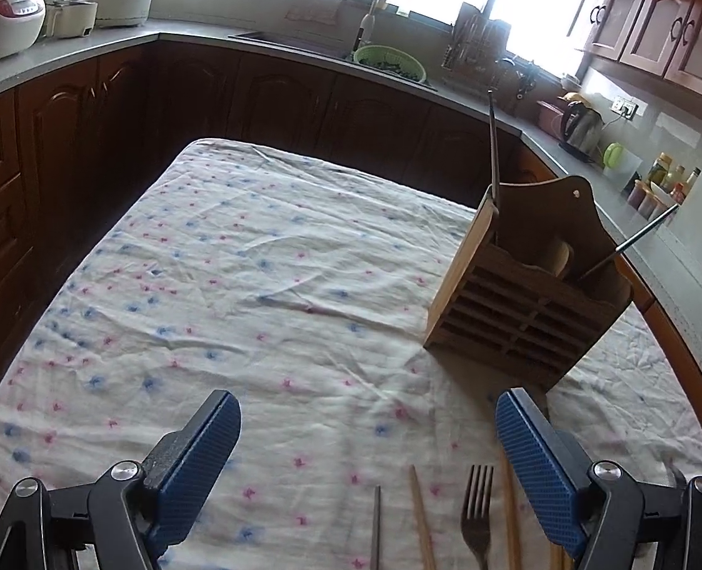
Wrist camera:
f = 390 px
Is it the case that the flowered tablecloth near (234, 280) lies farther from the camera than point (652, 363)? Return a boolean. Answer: false
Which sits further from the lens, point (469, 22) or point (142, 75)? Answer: point (469, 22)
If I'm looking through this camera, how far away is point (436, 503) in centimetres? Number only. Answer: 22.6
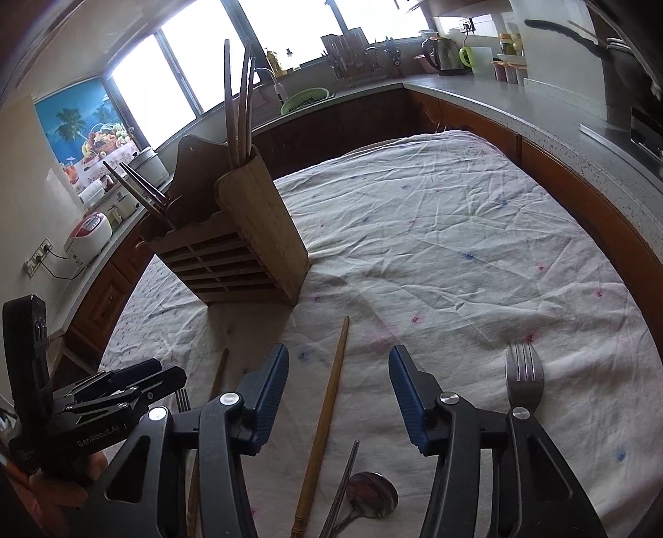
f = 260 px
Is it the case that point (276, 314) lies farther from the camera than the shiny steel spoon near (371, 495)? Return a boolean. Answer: true
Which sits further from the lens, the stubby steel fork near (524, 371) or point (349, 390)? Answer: point (349, 390)
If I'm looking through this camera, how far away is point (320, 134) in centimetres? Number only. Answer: 113.3
